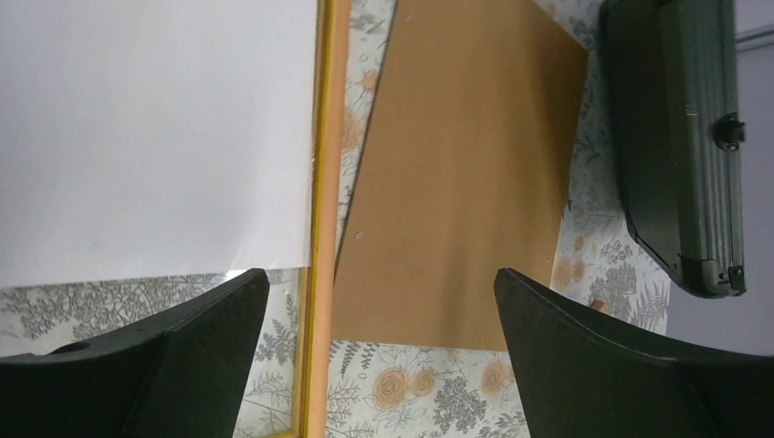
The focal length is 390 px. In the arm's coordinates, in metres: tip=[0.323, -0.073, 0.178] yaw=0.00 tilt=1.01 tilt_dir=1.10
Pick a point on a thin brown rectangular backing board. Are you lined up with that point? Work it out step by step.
Thin brown rectangular backing board: at (460, 189)
Where the gripper would land if lowered vertically: (254, 245)
Gap right in the image ≈ 0.206 m
Gap up in the image ≈ 0.048 m
Image right, in the arm's axes = (cos(yaw), sin(yaw)) = (cos(0.00), sin(0.00)) = (1.000, 0.000)
Image up, in the arm's axes = (-sin(yaw), cos(yaw)) = (0.000, 1.000)
Move = gap right × image right + gap up × image up = 0.206 × (1.000, 0.000) + 0.048 × (0.000, 1.000) = (0.206, 0.048) m
New position = tip + move = (0.323, -0.073) + (0.206, 0.048) = (0.529, -0.025) m
Length of the move = √(0.206² + 0.048²) = 0.212 m
Lined up (within 0.02 m)? 0.212 ≥ 0.02, so no
